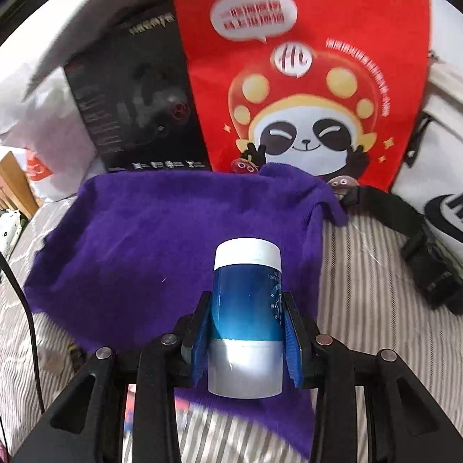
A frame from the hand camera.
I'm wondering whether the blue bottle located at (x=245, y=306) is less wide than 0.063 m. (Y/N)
Y
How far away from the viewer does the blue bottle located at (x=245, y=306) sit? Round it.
9 cm
